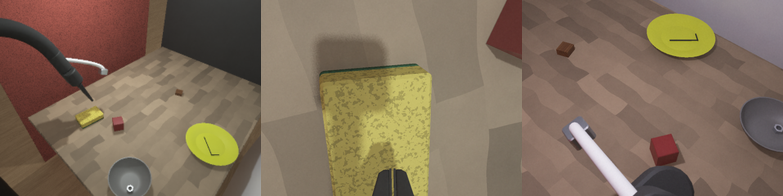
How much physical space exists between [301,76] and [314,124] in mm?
36

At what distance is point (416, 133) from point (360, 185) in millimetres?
53

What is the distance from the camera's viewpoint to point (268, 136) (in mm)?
192

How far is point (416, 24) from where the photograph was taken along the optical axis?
0.190m

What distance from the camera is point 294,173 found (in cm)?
20.7

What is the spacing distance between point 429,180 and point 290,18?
17.1cm

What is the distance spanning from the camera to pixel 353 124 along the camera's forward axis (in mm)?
173

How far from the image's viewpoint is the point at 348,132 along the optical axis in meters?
0.174

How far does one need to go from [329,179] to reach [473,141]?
12.5 cm

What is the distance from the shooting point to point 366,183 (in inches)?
7.50

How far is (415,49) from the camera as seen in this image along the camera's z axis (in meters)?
0.196

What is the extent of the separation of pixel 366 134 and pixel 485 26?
0.117 m

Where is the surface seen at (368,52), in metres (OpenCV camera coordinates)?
(-0.016, -0.031, 0.189)

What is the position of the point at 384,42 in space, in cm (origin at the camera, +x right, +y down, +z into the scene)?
(-0.5, -3.8, 18.9)

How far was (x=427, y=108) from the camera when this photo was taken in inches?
7.15

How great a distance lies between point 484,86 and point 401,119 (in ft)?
0.272

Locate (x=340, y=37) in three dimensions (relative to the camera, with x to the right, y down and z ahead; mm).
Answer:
(-33, -40, 181)

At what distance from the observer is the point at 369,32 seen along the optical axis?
184 mm
